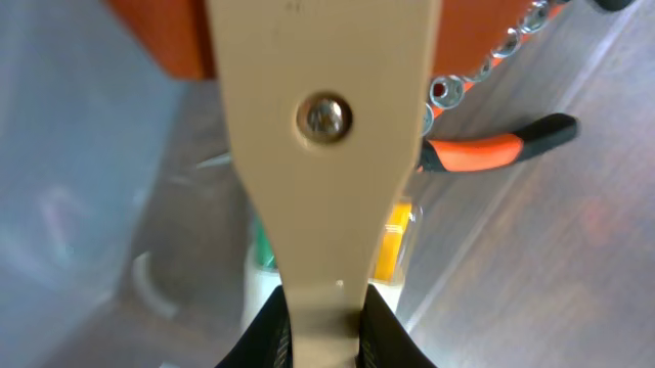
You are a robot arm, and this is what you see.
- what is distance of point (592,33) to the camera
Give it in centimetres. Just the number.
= 14.4
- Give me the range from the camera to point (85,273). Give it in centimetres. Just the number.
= 17.4
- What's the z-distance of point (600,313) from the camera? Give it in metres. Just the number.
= 0.191
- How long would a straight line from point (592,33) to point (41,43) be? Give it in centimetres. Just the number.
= 23.8
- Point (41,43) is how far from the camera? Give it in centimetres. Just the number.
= 14.0
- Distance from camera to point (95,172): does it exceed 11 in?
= no
